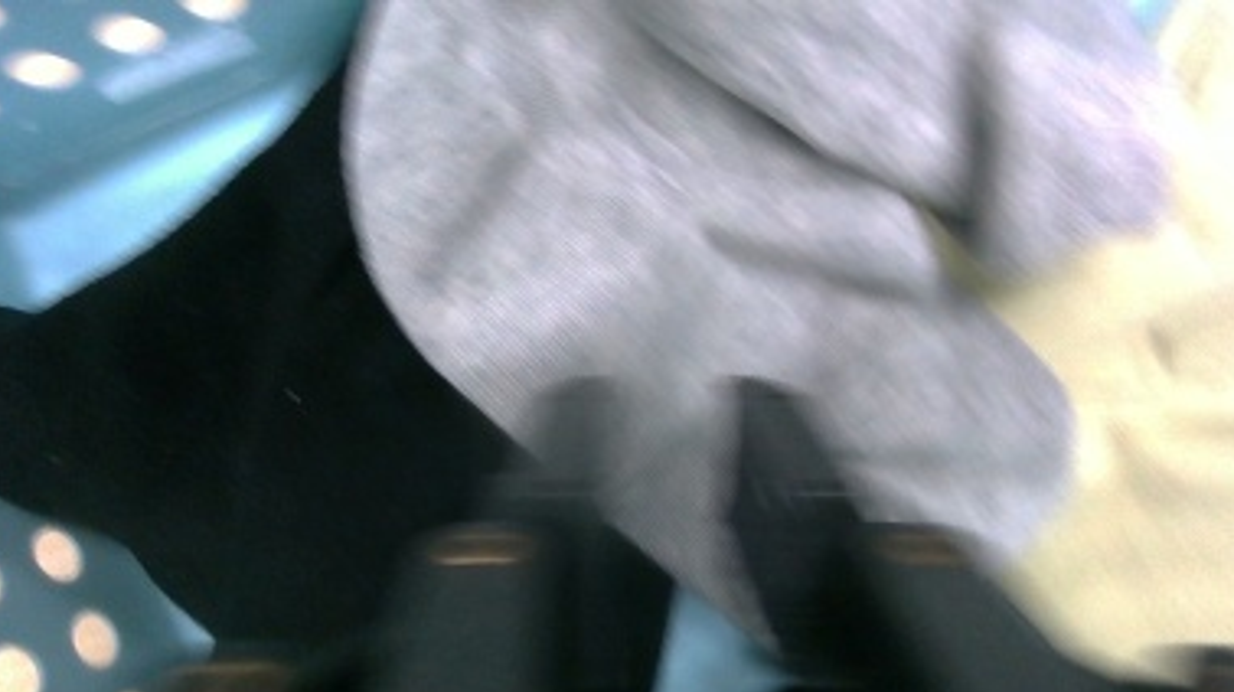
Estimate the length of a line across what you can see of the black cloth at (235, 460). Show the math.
Real size ≈ 6.9 cm
Opposite edges: (127, 266), (330, 631)
Size in pixels = √((330 - 127)² + (631 - 266)²) = 418 px
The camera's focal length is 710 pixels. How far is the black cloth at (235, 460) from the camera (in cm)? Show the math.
Distance from the camera = focal length · real size / size in pixels = 710 · 6.9 / 418 = 11.7 cm
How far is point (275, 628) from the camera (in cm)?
12.5
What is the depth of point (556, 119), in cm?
10.3
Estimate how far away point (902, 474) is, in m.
0.105
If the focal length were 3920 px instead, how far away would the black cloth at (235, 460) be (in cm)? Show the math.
Distance from the camera = focal length · real size / size in pixels = 3920 · 6.9 / 418 = 64.7 cm
